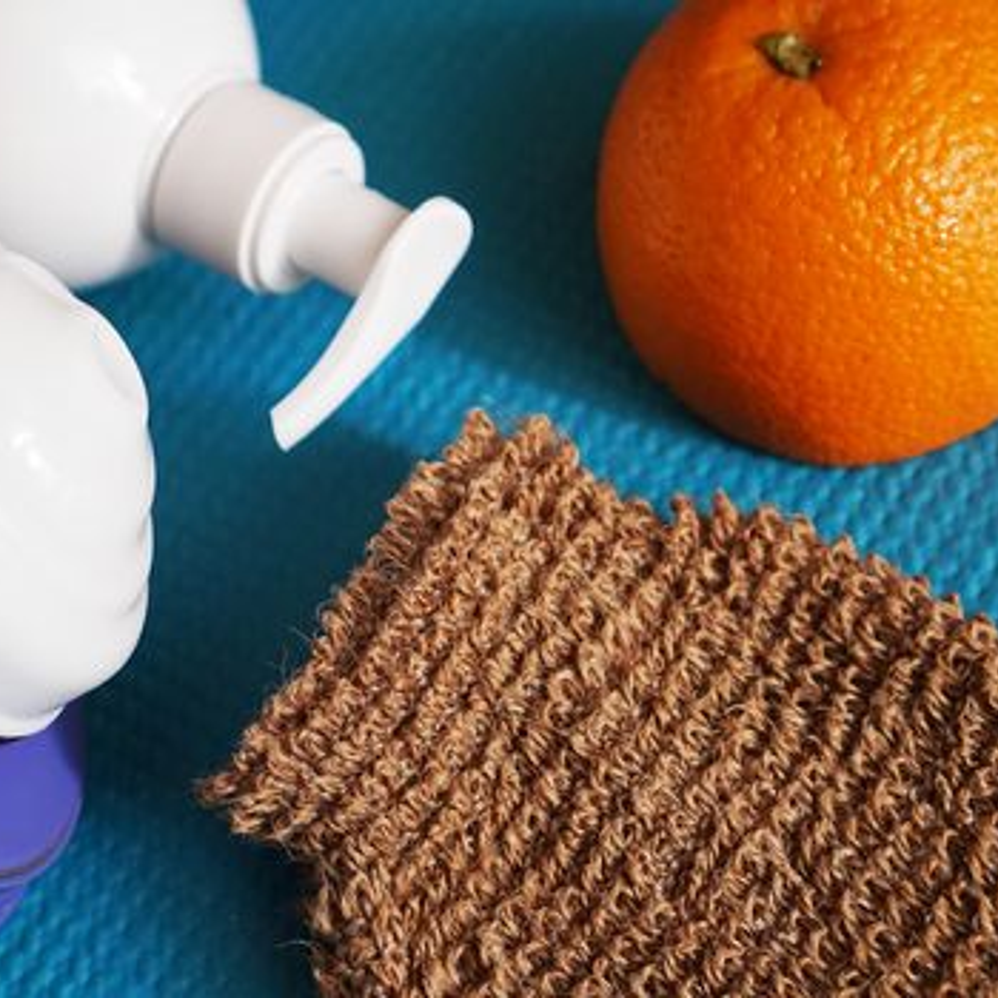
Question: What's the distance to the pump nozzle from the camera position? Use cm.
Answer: 38.6 centimetres

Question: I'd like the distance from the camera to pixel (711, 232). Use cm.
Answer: 38.4 centimetres

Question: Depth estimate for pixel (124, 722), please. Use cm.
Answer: 40.4 centimetres

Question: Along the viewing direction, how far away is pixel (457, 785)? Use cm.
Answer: 36.7 centimetres

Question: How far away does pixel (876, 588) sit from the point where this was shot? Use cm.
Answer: 36.9 centimetres

